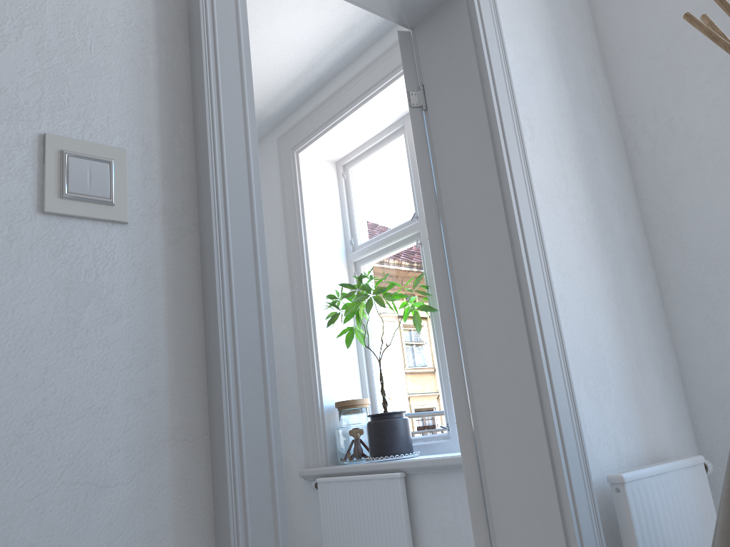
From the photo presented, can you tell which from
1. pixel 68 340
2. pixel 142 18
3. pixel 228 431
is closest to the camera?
pixel 68 340

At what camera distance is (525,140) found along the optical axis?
1846 mm

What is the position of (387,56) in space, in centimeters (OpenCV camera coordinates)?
(12, -117, 332)

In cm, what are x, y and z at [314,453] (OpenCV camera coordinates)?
(-29, 98, 356)

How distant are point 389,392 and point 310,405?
0.46m

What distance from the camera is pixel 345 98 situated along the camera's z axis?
359 centimetres

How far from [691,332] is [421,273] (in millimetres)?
1573

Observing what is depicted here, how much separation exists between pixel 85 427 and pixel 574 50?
2.03m

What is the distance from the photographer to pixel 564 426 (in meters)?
1.51

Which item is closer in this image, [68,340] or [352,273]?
[68,340]

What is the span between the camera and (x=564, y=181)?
75.8 inches

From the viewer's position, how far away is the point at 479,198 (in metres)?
1.71

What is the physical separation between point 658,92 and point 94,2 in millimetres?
1862

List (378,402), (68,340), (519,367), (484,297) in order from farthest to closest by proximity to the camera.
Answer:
(378,402) → (484,297) → (519,367) → (68,340)

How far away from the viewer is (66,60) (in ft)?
3.32

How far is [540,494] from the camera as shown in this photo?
4.90ft

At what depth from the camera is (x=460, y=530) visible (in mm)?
2721

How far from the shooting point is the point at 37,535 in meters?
0.81

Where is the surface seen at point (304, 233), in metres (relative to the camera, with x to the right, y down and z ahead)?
(-0.37, -0.28, 3.84)

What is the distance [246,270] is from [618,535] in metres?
1.21

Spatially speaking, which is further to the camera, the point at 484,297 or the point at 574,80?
the point at 574,80

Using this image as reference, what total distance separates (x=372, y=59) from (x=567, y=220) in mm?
1951
